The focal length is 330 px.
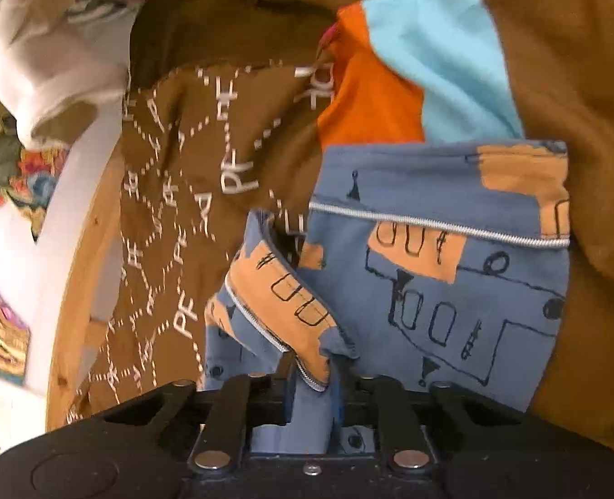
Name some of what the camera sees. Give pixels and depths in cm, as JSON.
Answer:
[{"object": "pants", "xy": [444, 284], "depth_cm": 11.9}]

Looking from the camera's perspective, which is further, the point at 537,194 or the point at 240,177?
the point at 240,177

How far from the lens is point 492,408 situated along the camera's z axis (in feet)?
0.225

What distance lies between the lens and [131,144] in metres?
0.359

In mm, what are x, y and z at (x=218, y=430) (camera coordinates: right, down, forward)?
(-19, 37, 62)

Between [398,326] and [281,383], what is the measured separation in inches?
2.35

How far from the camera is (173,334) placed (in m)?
0.278

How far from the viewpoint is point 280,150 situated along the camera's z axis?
0.193 metres

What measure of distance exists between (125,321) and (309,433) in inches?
16.48

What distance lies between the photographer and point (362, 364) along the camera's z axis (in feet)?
0.466

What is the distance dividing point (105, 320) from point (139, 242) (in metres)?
0.185

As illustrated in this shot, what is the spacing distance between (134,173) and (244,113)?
248 millimetres

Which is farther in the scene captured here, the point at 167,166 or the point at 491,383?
the point at 167,166

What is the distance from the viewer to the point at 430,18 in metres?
0.104

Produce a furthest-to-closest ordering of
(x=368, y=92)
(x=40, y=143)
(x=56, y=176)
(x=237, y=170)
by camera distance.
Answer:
(x=56, y=176) > (x=40, y=143) > (x=237, y=170) > (x=368, y=92)

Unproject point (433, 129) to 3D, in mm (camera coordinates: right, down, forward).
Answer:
(53, -52, 131)

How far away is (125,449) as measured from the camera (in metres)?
0.051

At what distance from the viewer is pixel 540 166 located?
89 millimetres
